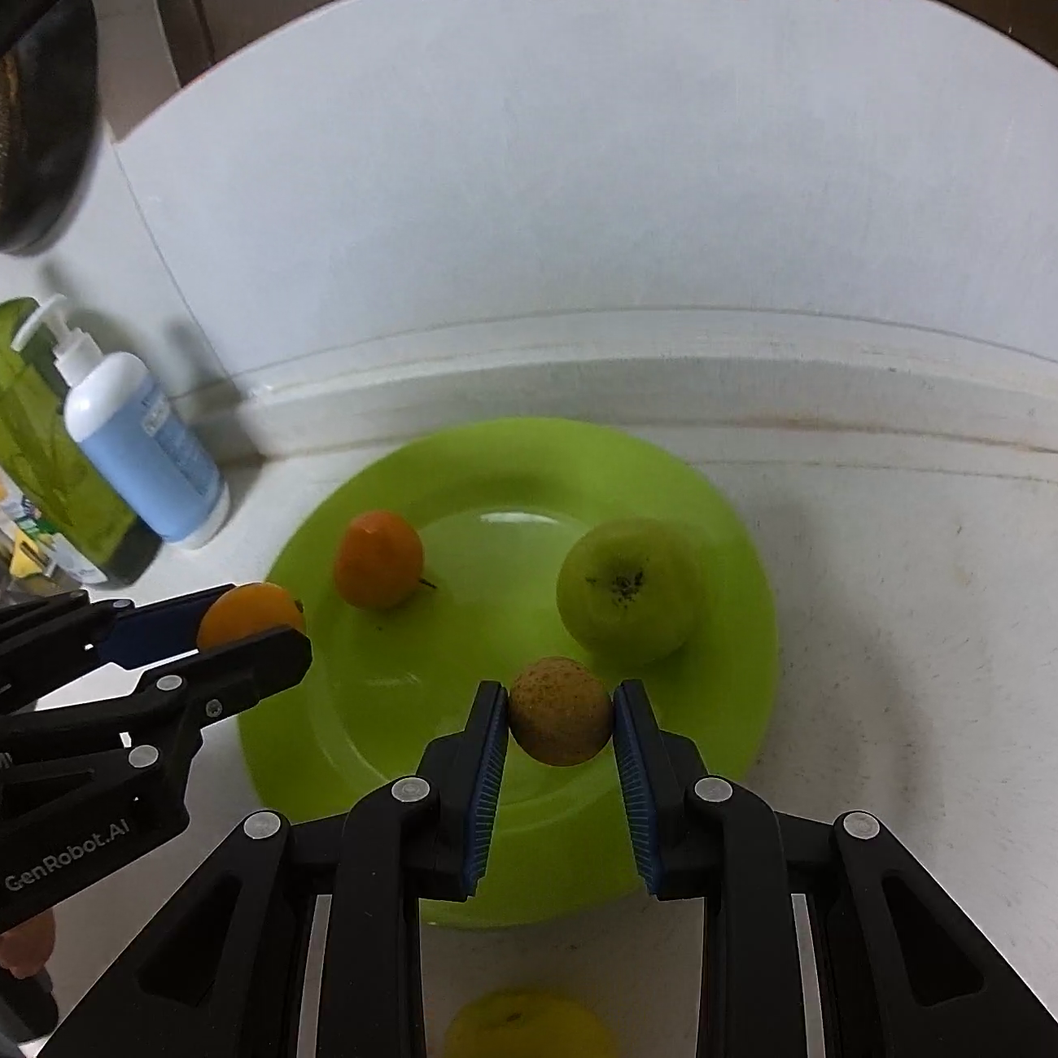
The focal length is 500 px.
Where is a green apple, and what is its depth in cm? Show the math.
Pixel: (628, 588)
Endpoints: (623, 517), (638, 667)
Size in the image = √((638 − 623)² + (667 − 517)²) = 151 px
Physical size ≈ 4.9 cm
Depth = focal length × physical size ÷ size in the image = 500 × 4.9 ÷ 151 = 16.2 cm
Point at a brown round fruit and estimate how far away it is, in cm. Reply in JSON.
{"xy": [561, 723], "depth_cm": 10.9}
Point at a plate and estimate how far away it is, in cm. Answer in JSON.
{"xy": [566, 844], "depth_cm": 14.0}
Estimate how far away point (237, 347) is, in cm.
24.2
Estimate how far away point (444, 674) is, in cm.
19.1
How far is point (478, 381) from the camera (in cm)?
24.7
